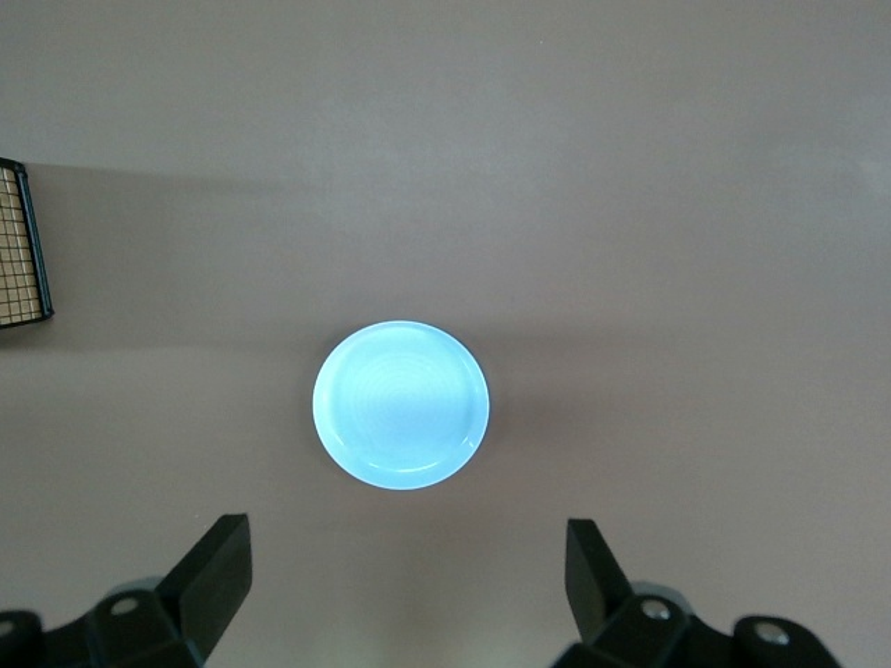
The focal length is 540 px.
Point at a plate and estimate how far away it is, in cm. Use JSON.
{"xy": [400, 395], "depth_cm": 58.3}
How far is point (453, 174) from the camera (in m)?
0.55
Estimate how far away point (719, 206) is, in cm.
55.7
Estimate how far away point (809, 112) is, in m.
0.54
